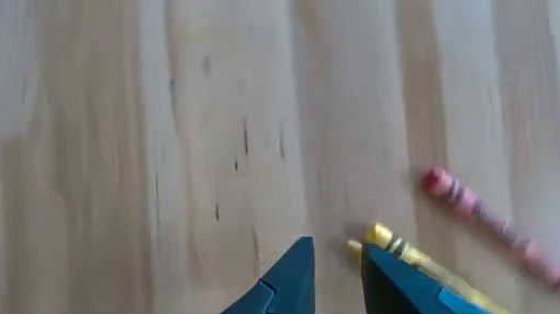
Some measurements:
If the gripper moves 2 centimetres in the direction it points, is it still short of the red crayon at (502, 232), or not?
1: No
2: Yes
2
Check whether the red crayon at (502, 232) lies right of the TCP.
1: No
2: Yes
2
